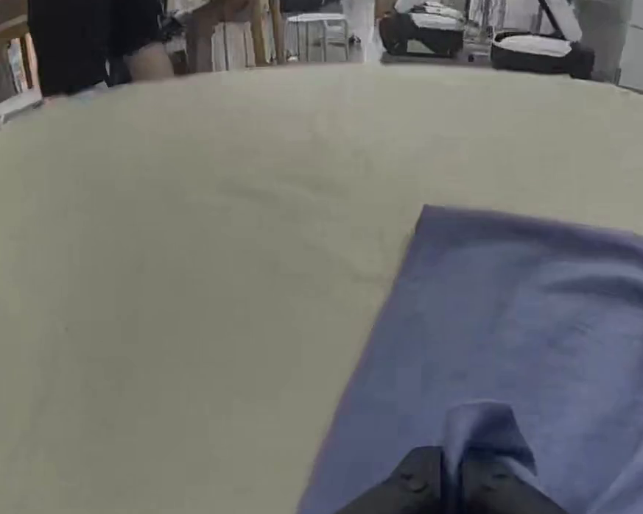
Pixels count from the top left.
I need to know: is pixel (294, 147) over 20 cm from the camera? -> Yep
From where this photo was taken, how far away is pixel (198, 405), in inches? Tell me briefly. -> Measured from the camera, pixel (198, 405) is 8.2 in away.
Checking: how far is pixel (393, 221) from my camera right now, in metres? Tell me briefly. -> Pixel (393, 221) lies at roughly 0.321 m from the camera.
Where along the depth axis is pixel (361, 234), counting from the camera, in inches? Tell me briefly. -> The depth of pixel (361, 234) is 12.3 in.
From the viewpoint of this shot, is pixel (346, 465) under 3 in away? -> Nope
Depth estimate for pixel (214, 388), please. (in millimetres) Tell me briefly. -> Looking through the camera, pixel (214, 388) is about 215 mm away.
